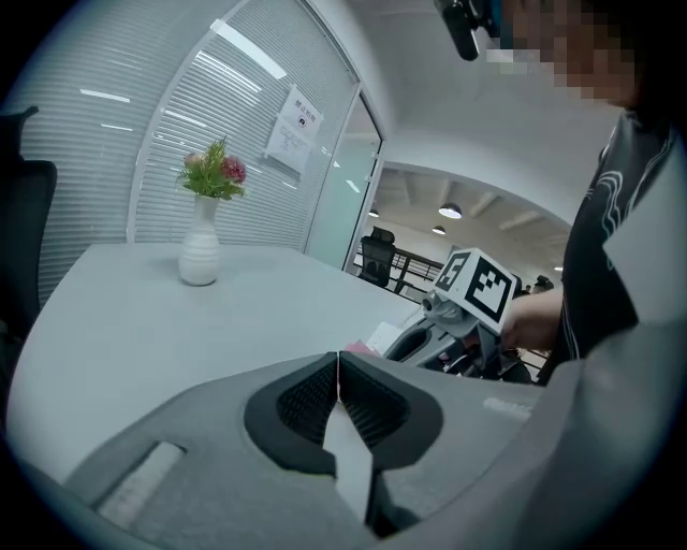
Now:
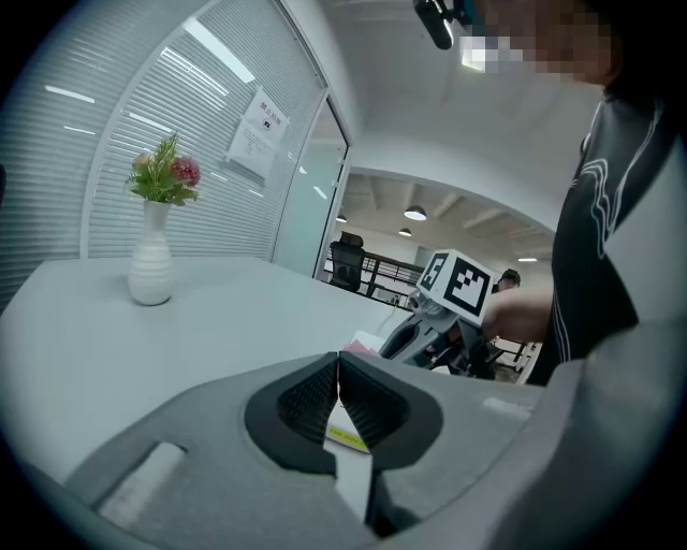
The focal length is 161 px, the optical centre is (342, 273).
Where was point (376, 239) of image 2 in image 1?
[408, 235]
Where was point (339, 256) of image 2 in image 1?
[369, 251]
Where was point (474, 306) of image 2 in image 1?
moved
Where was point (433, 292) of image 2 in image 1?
[452, 293]
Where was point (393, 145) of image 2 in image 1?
[428, 140]
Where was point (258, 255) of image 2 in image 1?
[292, 246]
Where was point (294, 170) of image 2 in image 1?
[329, 164]
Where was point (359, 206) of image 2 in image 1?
[392, 201]
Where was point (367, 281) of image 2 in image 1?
[396, 278]
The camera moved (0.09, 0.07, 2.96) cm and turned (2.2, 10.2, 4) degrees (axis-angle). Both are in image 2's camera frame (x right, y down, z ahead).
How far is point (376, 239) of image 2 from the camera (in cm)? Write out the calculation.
Same point in image 1: (408, 235)
Lens distortion: small
With the camera's turn undone = (408, 235) rotated by (-2.2, -10.2, -4) degrees = (374, 240)
Shift in x = 374 - 376 = -2 px, too small to triangulate
Estimated depth ≈ 398.0 cm
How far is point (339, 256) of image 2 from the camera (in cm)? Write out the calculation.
Same point in image 1: (369, 251)
Lens distortion: small
With the camera's turn undone = (369, 251) rotated by (-2.2, -10.2, -4) degrees = (339, 257)
Shift in y = 257 - 256 = 1 px, too small to triangulate
Estimated depth ≈ 200.7 cm
